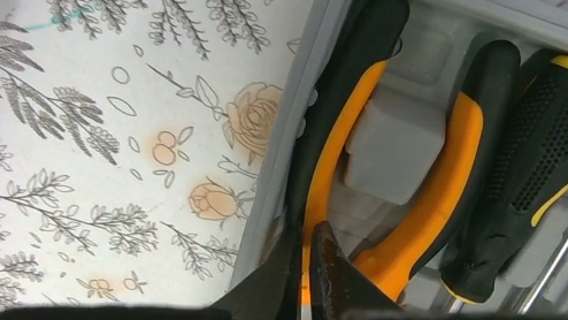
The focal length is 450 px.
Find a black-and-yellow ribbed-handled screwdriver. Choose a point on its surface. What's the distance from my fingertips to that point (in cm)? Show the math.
Where the fingertips would meet: at (307, 231), depth ≈ 14.9 cm
Black-and-yellow ribbed-handled screwdriver: at (554, 123), depth ≈ 12.7 cm
Forward = object depth - fingertip depth = 12.7 - 14.9 = -2.2 cm
Right of the fingertips ≈ 7.0 cm
Down from the fingertips ≈ -3.3 cm
Total distance = √(forward² + right² + down²) = √((-2.2)² + 7.0² + (-3.3)²) = 8.0 cm
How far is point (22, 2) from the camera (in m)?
0.153
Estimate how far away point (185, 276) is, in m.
0.190
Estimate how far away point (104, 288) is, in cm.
19.6
